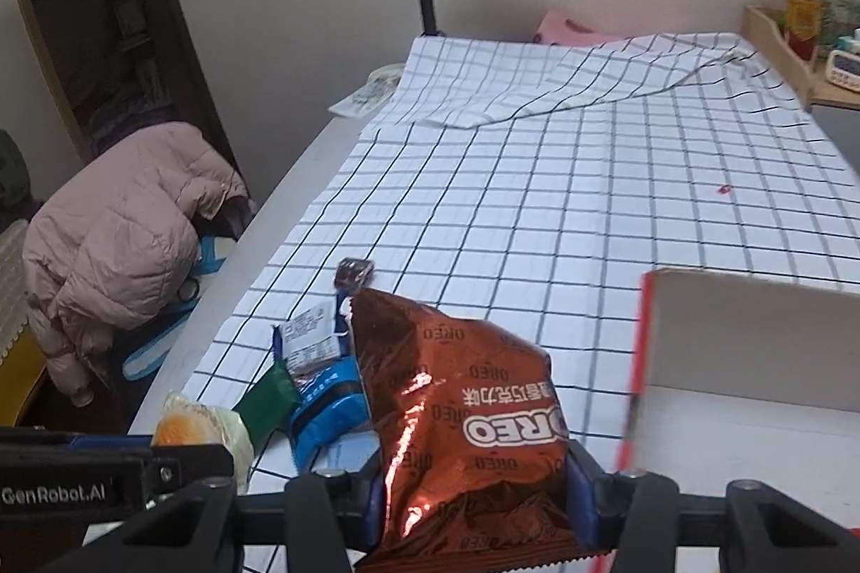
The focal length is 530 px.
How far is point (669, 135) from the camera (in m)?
0.660
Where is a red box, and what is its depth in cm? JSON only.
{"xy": [813, 356], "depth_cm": 31.5}
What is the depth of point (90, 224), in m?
0.844
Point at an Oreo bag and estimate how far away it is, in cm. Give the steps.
Pixel: (470, 447)
Endpoints: (379, 441), (563, 419)
Span in the image = sqrt((563 - 379)^2 + (441 - 419)^2) = 185 px
Physical span ≈ 4.7 cm
Depth = focal length * physical span / span in the image = 530 * 4.7 / 185 = 13.5 cm
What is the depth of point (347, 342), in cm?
42.2
